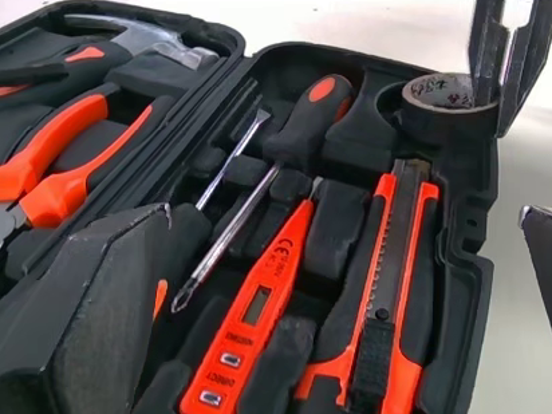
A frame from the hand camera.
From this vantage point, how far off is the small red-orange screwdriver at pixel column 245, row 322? 18.2 centimeters
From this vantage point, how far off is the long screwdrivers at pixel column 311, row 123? 26.0 centimeters
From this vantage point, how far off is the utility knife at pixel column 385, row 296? 19.2 centimeters
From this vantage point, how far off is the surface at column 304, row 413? 16.0 centimeters
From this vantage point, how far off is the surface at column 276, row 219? 22.2 centimeters
